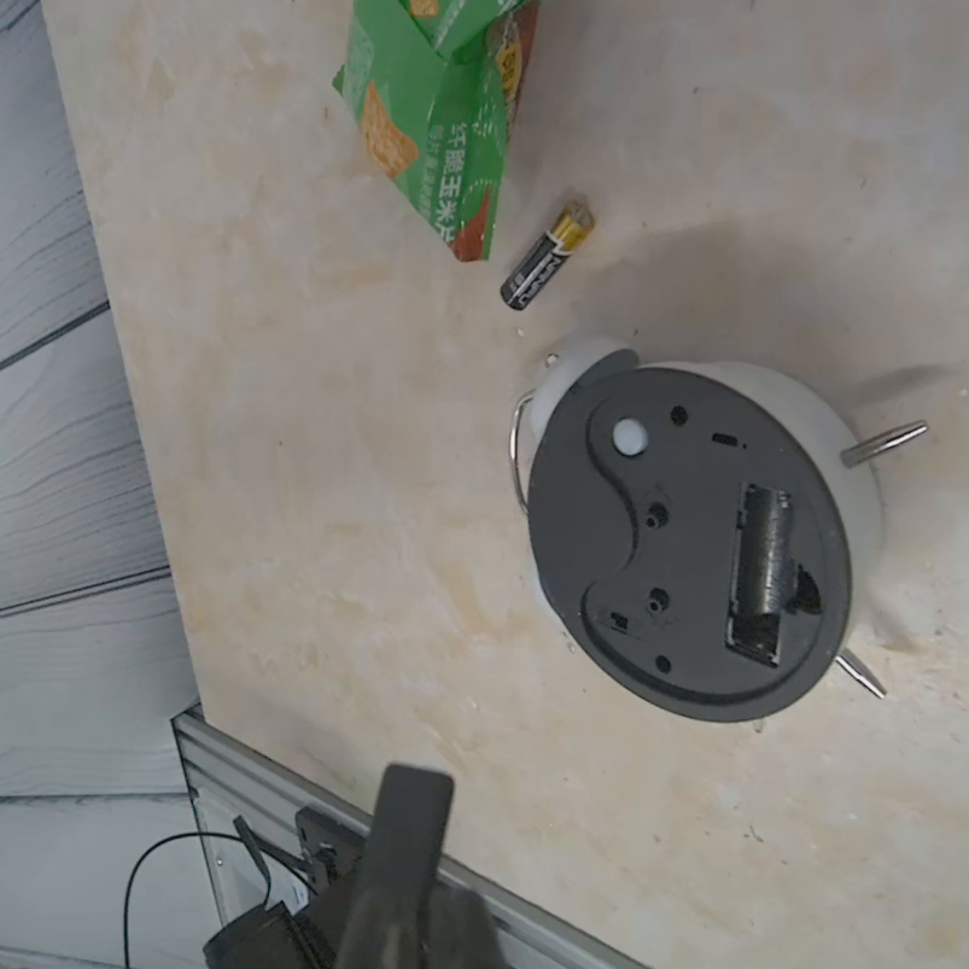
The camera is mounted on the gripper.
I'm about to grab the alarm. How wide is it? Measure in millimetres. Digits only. 116
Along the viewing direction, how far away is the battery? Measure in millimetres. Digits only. 339
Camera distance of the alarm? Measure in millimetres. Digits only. 281
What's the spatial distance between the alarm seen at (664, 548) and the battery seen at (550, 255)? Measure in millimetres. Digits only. 125
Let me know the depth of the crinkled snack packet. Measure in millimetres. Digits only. 292
